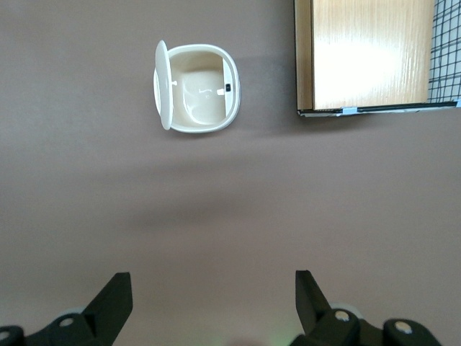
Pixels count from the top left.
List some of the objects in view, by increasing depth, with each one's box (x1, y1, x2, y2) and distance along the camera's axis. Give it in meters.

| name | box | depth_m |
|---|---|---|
| wooden box | [295, 0, 434, 114] | 0.374 |
| white trash can | [153, 40, 241, 133] | 0.547 |

